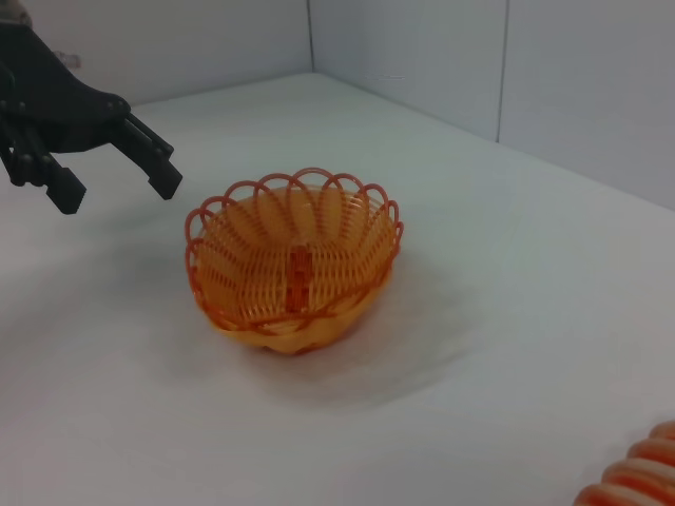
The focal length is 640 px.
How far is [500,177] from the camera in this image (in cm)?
59.0

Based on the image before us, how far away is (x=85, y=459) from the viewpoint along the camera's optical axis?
0.326 metres

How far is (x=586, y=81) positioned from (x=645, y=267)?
0.177 metres

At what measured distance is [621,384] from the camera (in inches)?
13.63

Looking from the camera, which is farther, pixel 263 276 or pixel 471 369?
pixel 263 276

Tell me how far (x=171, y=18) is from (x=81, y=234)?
1.355 ft

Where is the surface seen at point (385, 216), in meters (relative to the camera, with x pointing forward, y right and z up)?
(0.431, 0.028, 0.026)

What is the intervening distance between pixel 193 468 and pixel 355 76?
0.648m

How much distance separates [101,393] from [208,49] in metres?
0.627

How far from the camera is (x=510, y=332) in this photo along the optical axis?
0.390m

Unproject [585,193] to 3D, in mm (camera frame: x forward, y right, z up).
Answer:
(547, 205, 52)

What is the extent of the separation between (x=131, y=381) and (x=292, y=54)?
0.674 metres

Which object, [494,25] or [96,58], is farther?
[96,58]

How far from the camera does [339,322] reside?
14.38 inches

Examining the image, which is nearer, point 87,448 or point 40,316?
point 87,448

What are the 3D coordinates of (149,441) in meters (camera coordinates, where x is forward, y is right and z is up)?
(0.333, -0.101, -0.097)

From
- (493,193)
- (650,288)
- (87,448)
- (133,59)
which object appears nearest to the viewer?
(87,448)

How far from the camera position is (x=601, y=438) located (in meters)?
0.315

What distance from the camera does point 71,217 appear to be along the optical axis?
22.77 inches

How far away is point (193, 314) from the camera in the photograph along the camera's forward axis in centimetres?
43.1

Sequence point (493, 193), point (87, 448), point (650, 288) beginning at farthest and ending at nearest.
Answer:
point (493, 193) → point (650, 288) → point (87, 448)

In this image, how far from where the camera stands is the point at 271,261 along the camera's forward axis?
1.436 ft

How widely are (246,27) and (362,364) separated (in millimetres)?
657
